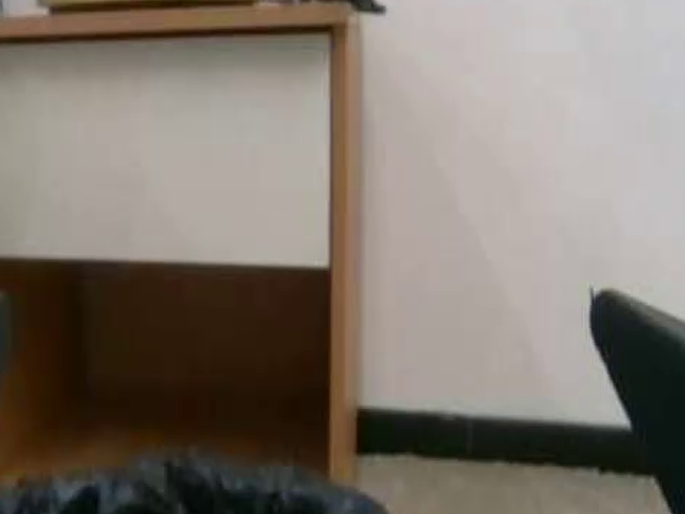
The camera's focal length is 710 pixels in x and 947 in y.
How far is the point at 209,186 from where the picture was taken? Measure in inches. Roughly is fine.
23 inches.

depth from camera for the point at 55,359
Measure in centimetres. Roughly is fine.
84 centimetres.

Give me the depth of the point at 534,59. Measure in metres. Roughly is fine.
0.88 metres.

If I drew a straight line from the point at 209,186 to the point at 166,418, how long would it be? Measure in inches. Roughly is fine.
14 inches.

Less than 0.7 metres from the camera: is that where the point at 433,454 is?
Nope.

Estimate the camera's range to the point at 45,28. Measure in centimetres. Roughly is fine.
57 centimetres.

